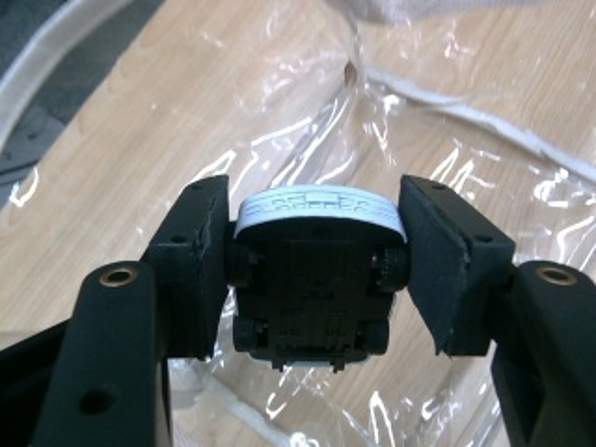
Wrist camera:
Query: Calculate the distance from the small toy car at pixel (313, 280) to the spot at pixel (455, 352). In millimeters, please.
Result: ~38 millimeters
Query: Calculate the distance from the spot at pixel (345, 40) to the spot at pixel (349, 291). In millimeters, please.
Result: ~260 millimeters
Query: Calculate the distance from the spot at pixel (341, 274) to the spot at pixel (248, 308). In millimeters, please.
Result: ~27 millimeters
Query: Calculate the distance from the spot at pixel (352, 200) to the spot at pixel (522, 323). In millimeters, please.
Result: ~47 millimeters
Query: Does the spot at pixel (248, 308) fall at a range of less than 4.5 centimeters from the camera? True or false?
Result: false
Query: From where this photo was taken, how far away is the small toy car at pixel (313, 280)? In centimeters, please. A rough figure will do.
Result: ~11 centimeters
